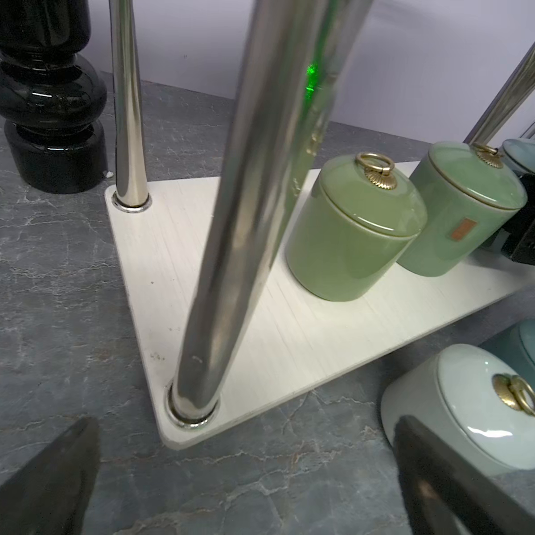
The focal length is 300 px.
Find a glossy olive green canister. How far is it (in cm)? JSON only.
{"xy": [362, 218], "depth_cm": 17.7}
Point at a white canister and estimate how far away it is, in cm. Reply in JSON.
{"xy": [463, 393], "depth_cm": 18.7}
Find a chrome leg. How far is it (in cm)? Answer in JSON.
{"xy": [240, 246], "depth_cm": 6.4}
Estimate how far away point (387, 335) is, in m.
0.23
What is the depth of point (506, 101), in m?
0.35
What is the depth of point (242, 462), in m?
0.21
